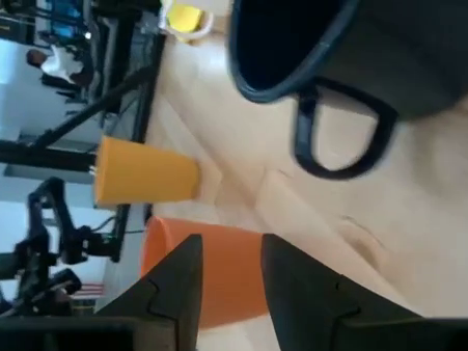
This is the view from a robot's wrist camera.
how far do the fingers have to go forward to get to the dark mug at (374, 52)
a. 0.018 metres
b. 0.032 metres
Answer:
b
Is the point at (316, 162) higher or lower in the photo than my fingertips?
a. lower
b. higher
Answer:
b
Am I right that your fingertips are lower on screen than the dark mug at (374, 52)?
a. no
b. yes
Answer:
b
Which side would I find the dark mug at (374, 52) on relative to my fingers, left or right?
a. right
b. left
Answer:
a
